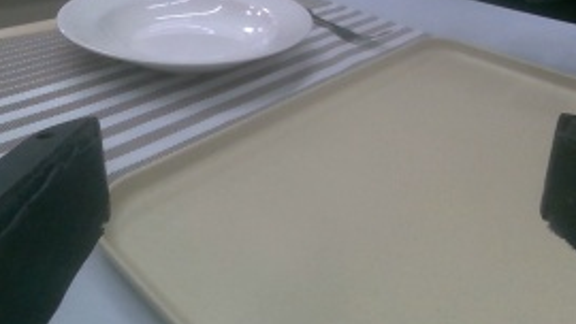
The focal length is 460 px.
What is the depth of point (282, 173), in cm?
26.8
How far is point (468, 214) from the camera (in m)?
0.25
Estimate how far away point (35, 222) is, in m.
0.07
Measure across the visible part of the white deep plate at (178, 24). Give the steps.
Real size ≈ 20.3 cm
Opposite edges: (58, 25), (310, 25)
Size in pixels = 310 − 58 = 252 px
